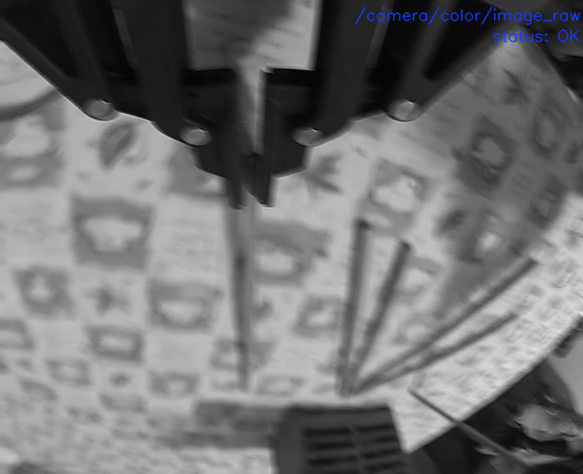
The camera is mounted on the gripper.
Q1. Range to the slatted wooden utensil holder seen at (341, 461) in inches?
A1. roughly 10.1 inches

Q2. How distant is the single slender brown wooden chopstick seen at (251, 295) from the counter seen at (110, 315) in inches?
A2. roughly 3.6 inches

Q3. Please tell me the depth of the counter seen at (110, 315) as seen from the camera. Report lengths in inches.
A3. roughly 6.5 inches

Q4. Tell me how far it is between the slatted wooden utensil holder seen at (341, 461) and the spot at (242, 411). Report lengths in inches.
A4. roughly 4.7 inches

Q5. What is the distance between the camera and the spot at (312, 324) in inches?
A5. roughly 8.2 inches

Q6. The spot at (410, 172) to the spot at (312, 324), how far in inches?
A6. roughly 4.7 inches

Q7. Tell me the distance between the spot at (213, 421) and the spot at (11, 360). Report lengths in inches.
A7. roughly 8.6 inches

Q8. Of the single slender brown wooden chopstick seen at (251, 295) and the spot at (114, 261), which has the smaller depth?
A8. the spot at (114, 261)

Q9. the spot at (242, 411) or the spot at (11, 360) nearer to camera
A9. the spot at (11, 360)

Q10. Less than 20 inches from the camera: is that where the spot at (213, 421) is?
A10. yep

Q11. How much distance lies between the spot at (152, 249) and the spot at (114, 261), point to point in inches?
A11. roughly 0.9 inches

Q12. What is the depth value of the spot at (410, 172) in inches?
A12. roughly 6.0 inches

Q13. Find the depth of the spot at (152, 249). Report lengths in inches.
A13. roughly 5.8 inches

